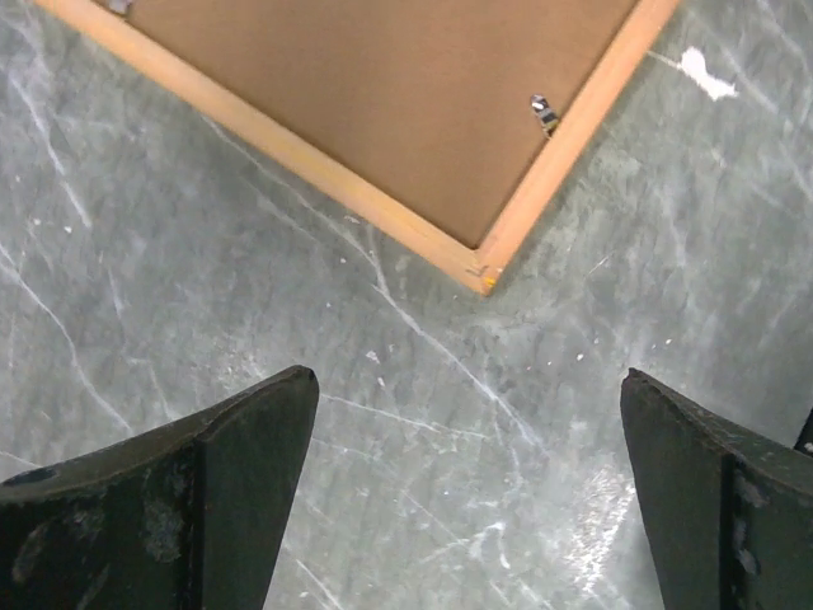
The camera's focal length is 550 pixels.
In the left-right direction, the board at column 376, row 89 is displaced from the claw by 4.8 cm to the left.
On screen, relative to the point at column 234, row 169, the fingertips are lower.
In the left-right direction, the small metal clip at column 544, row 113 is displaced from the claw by 3.0 cm to the right.
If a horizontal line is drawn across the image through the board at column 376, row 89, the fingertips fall below it.
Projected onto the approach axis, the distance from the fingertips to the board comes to 16.1 cm.
